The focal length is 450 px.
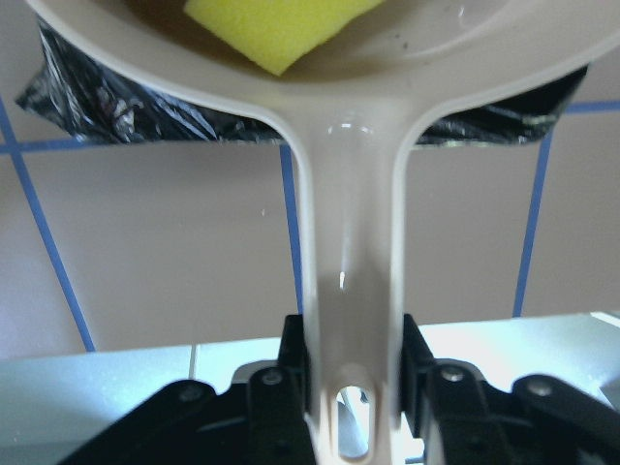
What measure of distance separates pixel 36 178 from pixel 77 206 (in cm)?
4.2

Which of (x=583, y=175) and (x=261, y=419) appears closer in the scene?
(x=261, y=419)

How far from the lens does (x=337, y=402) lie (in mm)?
145

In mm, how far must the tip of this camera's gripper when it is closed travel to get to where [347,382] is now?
21

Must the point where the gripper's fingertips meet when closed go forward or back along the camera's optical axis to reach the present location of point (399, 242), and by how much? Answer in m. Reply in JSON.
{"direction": "back", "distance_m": 0.023}

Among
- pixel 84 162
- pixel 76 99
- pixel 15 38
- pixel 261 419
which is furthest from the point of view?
pixel 84 162

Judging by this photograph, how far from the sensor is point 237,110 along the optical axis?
5.51 inches

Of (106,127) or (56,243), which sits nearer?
(106,127)

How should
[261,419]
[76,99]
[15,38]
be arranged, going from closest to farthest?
[261,419], [76,99], [15,38]

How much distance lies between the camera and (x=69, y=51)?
267mm

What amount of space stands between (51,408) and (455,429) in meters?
1.74

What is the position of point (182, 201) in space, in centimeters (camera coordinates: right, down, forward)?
(-12.7, -2.9, 42.7)

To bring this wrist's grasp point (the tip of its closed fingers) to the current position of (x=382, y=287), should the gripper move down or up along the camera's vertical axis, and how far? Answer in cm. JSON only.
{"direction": "up", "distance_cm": 2.2}

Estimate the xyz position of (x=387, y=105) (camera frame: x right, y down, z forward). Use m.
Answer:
(0.022, -0.039, 0.140)

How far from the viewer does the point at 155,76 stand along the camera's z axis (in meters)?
0.14

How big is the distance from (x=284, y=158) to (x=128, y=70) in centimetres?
28.2

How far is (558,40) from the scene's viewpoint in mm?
141

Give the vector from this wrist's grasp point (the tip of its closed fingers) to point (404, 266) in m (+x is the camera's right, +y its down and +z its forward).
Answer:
(0.079, -0.001, 0.316)

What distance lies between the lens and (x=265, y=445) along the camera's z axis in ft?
0.26

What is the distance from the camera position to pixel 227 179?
42.0 cm

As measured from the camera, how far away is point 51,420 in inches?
59.04

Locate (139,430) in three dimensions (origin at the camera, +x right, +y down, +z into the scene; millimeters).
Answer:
(-36, 41, 92)

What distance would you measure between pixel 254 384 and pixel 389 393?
0.05 meters

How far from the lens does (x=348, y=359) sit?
0.456 feet

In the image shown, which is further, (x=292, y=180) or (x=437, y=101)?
(x=292, y=180)

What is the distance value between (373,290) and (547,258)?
1.356 ft

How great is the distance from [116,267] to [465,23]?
1.310 feet
